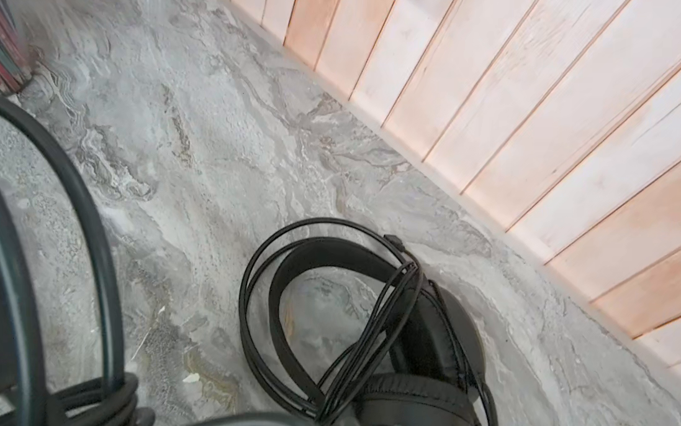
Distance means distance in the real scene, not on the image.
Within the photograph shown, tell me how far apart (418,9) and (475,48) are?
0.275 ft

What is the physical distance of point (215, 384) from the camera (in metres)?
0.346

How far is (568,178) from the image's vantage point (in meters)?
0.511

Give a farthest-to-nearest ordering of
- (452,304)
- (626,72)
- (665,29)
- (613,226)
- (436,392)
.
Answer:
(613,226), (626,72), (665,29), (452,304), (436,392)

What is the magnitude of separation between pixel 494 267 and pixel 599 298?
0.164m

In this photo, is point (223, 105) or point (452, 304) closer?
point (452, 304)

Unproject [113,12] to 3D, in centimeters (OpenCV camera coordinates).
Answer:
(-30.3, -24.9, 53.8)

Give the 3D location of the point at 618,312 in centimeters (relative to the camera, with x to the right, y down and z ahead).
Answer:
(35.8, 12.0, 55.7)

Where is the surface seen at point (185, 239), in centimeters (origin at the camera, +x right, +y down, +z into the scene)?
(-15.4, 2.4, 40.4)

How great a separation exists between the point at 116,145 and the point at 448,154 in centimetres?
41.5

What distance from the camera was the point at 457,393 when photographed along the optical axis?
307mm

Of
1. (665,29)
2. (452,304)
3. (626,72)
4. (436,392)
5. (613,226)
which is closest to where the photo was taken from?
(436,392)

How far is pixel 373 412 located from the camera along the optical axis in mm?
296

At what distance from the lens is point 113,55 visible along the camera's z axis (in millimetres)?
499

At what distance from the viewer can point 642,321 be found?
545mm

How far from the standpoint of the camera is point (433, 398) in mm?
297

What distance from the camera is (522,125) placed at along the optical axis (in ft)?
1.674

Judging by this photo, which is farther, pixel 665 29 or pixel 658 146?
pixel 658 146

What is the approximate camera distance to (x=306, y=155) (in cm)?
51.4

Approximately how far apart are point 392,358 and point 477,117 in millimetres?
321

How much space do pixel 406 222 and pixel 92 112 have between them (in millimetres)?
375

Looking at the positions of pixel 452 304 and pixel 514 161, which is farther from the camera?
pixel 514 161

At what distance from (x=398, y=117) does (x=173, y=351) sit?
41.2cm
